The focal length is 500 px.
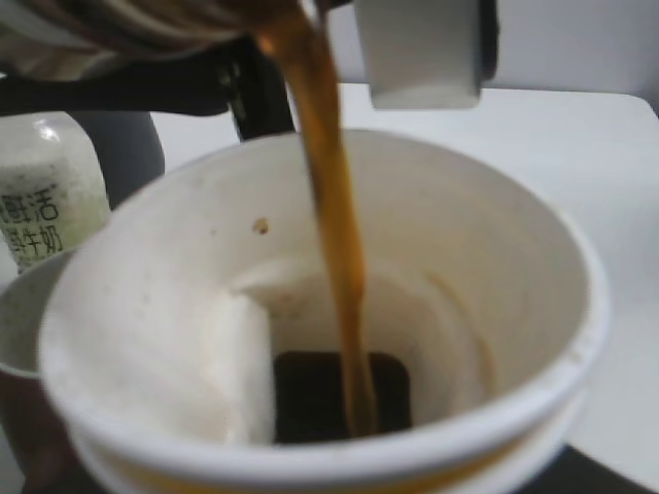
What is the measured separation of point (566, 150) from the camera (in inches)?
18.45

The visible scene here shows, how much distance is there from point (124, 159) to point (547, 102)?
0.44m

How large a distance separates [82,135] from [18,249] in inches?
2.61

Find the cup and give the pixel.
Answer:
(515, 258)

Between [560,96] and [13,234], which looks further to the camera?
[560,96]

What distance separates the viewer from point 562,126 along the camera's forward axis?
511 millimetres

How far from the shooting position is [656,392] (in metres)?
0.27

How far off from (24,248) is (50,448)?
0.429 feet

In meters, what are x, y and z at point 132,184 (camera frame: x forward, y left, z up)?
(0.394, 0.153, 0.035)

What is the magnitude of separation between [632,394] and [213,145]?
0.39m

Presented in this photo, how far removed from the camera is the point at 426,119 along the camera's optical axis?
532 mm

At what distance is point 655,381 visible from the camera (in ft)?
0.89

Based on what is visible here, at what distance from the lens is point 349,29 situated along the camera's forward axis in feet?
2.04

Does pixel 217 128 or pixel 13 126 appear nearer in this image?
pixel 13 126

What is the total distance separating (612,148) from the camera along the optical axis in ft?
1.55

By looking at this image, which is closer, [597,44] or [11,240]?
[11,240]

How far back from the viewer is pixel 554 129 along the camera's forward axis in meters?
0.50

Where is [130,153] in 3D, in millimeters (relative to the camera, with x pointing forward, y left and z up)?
(393, 154, 59)
